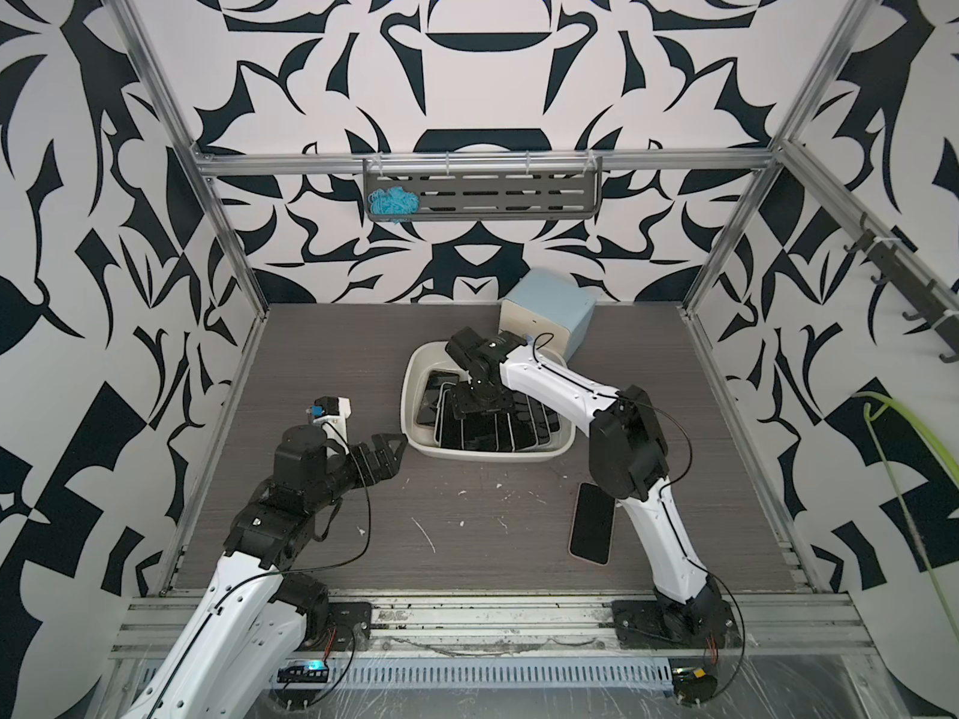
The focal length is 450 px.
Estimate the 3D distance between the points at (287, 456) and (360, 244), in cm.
69.0
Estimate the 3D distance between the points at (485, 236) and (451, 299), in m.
0.221
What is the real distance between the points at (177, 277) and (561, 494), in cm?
88.8
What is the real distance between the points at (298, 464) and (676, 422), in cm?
46.0
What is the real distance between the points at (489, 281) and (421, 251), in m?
0.201
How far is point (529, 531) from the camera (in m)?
0.855
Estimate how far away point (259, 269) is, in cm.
117.3
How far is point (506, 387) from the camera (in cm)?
71.5
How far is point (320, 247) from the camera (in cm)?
112.3
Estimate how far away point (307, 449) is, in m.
0.564
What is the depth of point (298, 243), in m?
1.114
